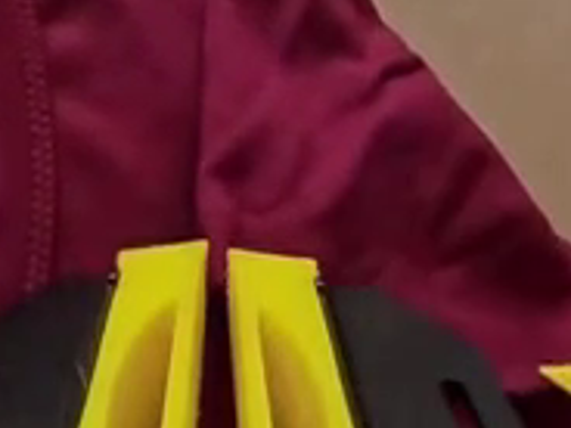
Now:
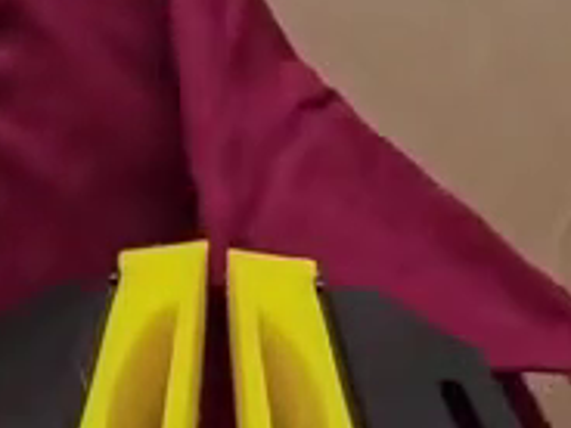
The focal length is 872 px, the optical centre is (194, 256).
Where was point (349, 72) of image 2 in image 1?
[433, 39]
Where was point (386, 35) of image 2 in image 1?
[469, 2]
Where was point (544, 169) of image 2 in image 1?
out of view
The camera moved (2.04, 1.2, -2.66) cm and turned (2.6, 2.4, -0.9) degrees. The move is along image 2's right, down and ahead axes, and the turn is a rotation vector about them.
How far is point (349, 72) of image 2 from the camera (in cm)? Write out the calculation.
Match in image 1: (433, 39)
Lens distortion: too large to triangulate
Depth by eye ≈ 43.0 cm
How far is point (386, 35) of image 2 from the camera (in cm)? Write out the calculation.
Match in image 1: (469, 2)
Lens distortion: too large to triangulate
Depth by eye ≈ 46.0 cm
